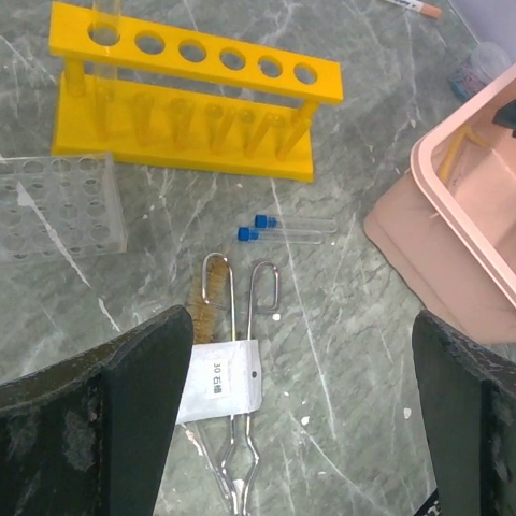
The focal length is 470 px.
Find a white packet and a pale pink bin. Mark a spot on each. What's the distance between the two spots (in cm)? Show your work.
White packet: at (221, 392), depth: about 36.8 cm
Pale pink bin: at (513, 244), depth: about 57.2 cm
Gap across the image: about 34.1 cm
Depth gap = 57.2 - 36.8 = 20.4 cm
Total distance = sqrt(gap across the image^2 + depth gap^2) = sqrt(34.1^2 + 20.4^2) = 39.7 cm
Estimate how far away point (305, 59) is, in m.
0.406
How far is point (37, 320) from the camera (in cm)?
34.9
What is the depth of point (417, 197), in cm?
38.1
